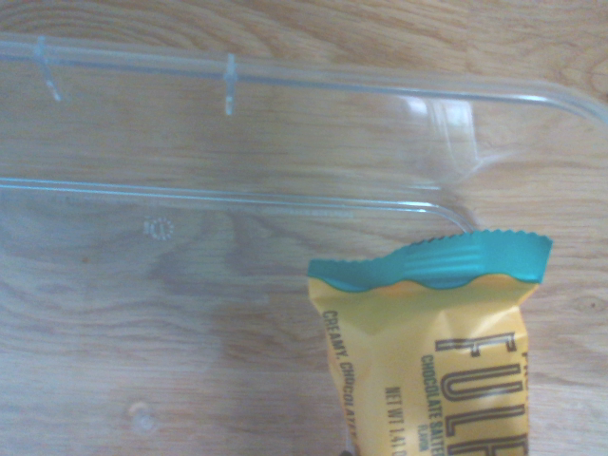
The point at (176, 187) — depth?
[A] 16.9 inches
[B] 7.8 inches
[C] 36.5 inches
[B] 7.8 inches
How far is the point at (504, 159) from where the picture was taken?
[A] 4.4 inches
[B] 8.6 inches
[B] 8.6 inches
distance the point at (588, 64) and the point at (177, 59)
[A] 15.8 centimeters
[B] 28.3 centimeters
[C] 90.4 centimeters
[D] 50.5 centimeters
[A] 15.8 centimeters
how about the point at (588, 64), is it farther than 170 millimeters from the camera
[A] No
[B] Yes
[B] Yes
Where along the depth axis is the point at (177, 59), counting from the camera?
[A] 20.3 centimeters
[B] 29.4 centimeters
[A] 20.3 centimeters
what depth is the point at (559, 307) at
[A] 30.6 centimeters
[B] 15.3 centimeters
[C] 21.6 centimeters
[C] 21.6 centimeters
